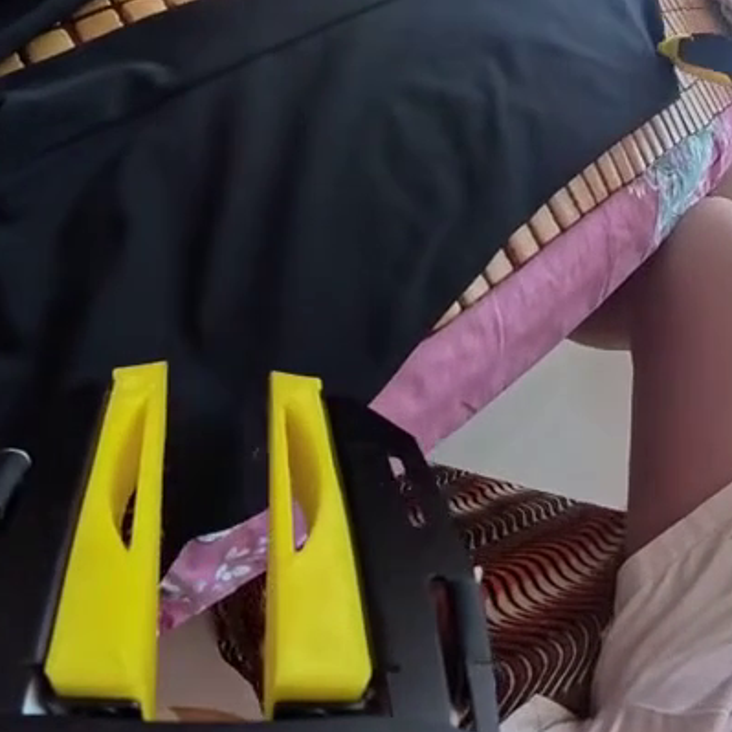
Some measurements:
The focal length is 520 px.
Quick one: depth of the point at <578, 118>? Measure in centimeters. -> 27.3 cm
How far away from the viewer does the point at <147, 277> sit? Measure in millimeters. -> 153 mm
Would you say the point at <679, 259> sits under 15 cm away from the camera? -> no
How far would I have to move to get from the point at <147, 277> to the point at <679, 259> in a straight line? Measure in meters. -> 0.384 m
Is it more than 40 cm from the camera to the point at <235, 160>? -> no
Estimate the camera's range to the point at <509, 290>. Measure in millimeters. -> 239 mm
